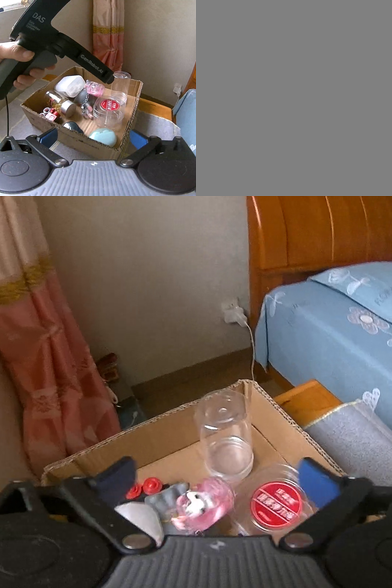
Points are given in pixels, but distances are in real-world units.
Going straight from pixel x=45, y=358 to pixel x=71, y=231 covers 45.7 cm.
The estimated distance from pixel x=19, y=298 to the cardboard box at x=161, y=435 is 51.2 cm.
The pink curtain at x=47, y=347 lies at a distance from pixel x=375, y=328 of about 93.0 cm.
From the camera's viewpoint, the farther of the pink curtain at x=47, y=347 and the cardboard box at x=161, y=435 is the pink curtain.
